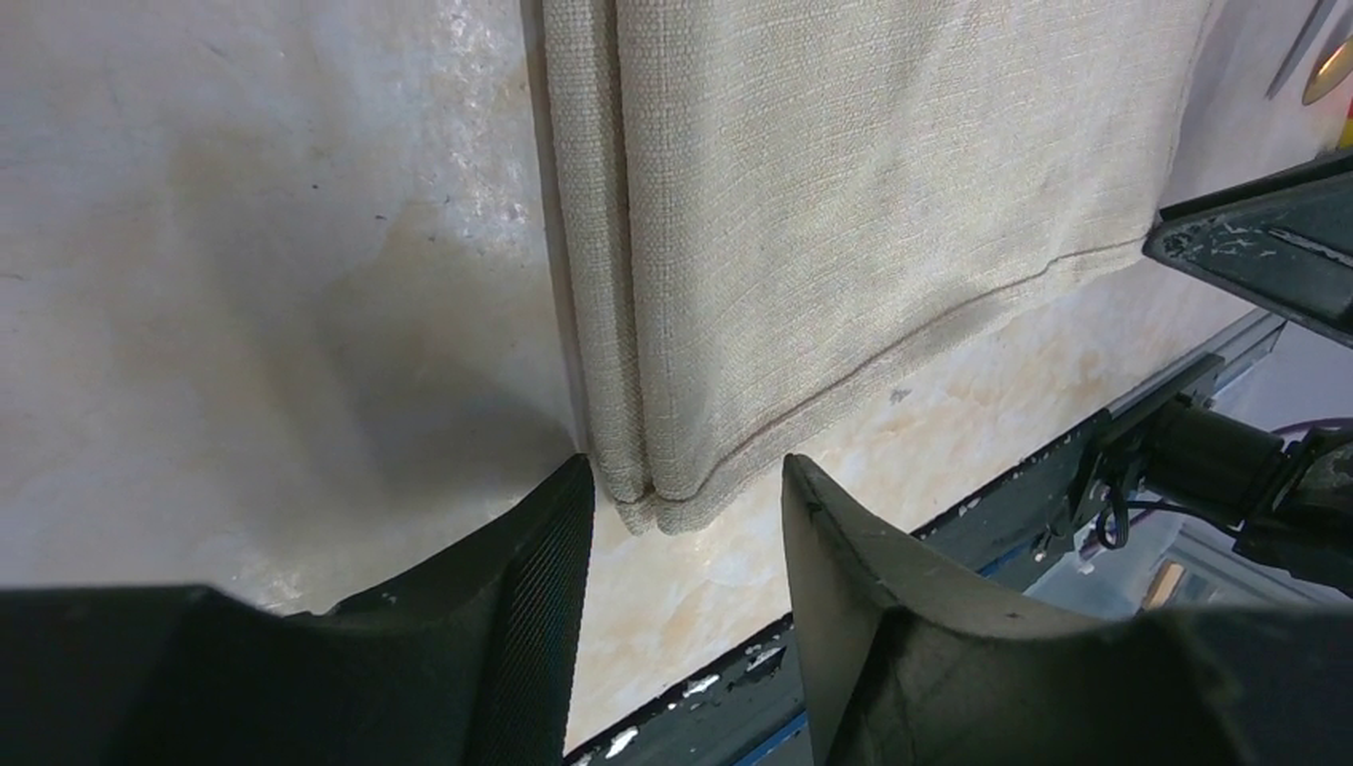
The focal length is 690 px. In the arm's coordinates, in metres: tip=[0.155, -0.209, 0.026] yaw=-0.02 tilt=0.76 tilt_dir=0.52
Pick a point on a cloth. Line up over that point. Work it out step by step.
Cloth: at (862, 171)
Where the gripper would land: (658, 450)
Error right in the picture ≈ 0.062 m
Error up in the picture ≈ 0.054 m
Picture right, in the arm's axes = (cos(yaw), sin(yaw)) = (cos(-0.02), sin(-0.02)) = (1.000, -0.020)
Picture up, in the arm's axes = (-sin(yaw), cos(yaw)) = (0.020, 1.000)
Move = error right · picture right + error up · picture up = 0.062 · (1.000, -0.020) + 0.054 · (0.020, 1.000) = (0.063, 0.053) m
Target = tip + move = (0.155, -0.209) + (0.063, 0.053) = (0.218, -0.156) m
Distance to move = √(0.063² + 0.053²) = 0.082 m
Lined up before the move (within 0.02 m)? 0.082 ≥ 0.02, so no
